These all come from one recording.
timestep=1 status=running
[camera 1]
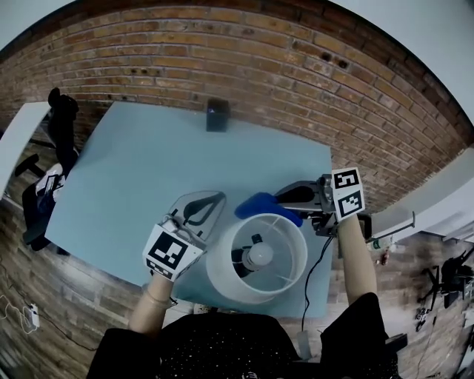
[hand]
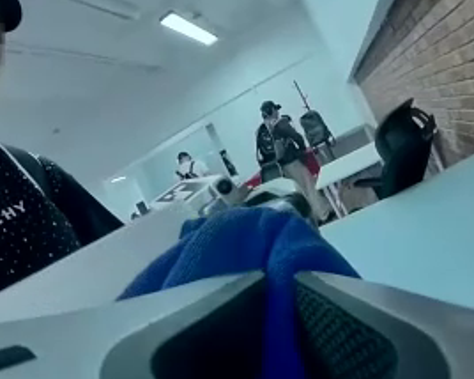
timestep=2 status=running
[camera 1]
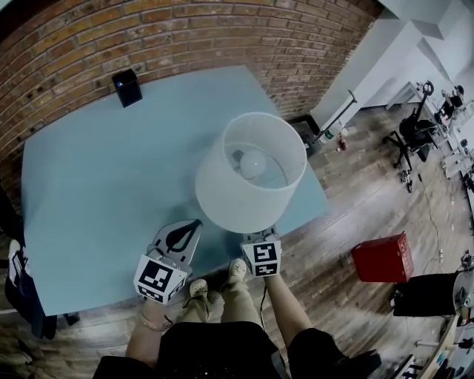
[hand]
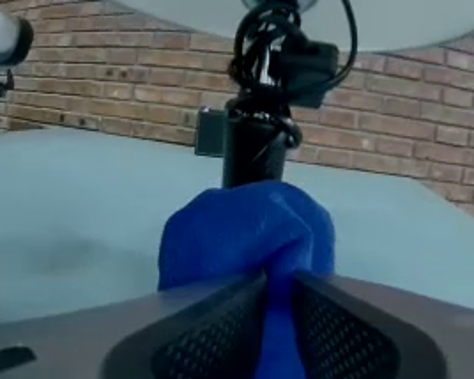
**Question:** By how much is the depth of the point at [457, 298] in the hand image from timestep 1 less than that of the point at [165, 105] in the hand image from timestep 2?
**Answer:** 493 mm

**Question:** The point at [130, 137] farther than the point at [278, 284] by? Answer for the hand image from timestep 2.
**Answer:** around 799 mm

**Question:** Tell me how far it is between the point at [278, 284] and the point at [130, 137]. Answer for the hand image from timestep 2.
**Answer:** around 920 mm

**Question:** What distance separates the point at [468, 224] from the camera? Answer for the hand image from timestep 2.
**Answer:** around 388 mm

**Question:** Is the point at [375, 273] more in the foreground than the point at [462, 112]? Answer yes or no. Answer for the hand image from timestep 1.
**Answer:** yes

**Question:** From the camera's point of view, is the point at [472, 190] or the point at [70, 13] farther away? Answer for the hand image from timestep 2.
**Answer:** the point at [70, 13]

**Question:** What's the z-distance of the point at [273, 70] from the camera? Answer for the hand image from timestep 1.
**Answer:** around 4286 mm

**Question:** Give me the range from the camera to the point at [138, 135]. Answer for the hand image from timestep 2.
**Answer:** around 907 mm

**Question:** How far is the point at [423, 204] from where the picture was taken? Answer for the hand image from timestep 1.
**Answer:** around 692 mm

